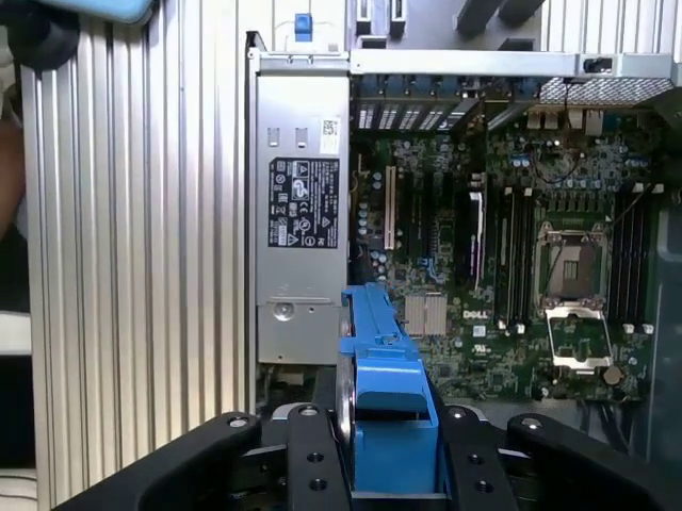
Estimate how far from the lens pixel (271, 162) is.
A. 50.6 cm
B. 29.8 cm
=> B.
Estimate the camera's range to pixel (207, 106).
A. 220.0 cm
B. 100.5 cm
C. 481.9 cm
D. 45.9 cm
=> D.
Hey, which is nearer the camera, pixel (104, 243) or pixel (5, 352)?
A. pixel (5, 352)
B. pixel (104, 243)
=> B.
How far off is pixel (36, 182) from whoever took this picture?
A. 21.3 cm
B. 101.8 cm
C. 46.5 cm
=> C.
what is distance of pixel (463, 244) to the camera
A. 39.4 cm
B. 22.9 cm
C. 13.3 cm
D. 67.9 cm
=> A.
Tell me the distance from the viewpoint to pixel (534, 149).
A. 64.8 cm
B. 97.3 cm
C. 43.2 cm
D. 146.0 cm
=> C.
